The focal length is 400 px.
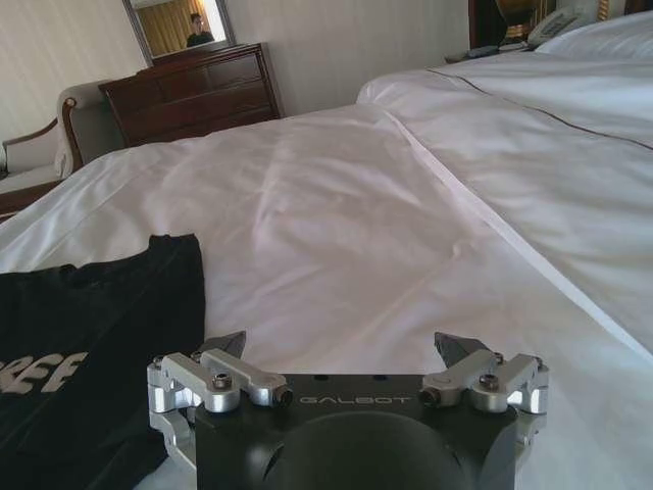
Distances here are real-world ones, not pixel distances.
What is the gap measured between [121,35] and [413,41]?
7.251 feet

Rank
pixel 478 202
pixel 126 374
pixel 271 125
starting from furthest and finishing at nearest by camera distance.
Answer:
pixel 271 125 > pixel 478 202 > pixel 126 374

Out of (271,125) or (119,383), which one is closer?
(119,383)

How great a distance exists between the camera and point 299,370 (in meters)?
0.339

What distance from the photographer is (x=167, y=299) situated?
0.462 meters

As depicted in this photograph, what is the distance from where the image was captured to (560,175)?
17.78 inches

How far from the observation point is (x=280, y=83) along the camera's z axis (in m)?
3.174

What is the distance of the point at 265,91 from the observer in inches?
109.00

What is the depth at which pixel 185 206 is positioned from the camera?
0.772 m

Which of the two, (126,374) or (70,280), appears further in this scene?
(70,280)

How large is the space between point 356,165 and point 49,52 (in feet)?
11.067

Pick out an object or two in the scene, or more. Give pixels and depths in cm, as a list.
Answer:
- shirt (93, 326): 47.7 cm

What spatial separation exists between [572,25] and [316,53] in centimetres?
193.0

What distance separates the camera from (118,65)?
306.1cm

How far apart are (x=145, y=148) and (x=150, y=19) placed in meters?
2.121

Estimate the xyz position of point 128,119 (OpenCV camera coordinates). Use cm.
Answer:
(-137.2, -90.8, 280.9)

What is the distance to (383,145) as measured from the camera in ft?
2.735

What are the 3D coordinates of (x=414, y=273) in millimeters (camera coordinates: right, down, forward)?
(99, 27, 427)
